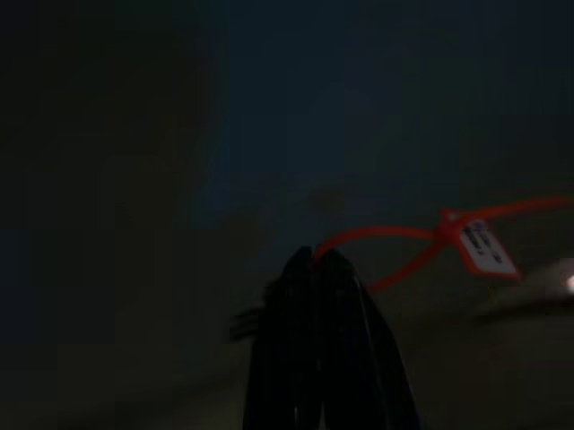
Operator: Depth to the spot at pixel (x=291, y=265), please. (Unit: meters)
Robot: 0.094 meters
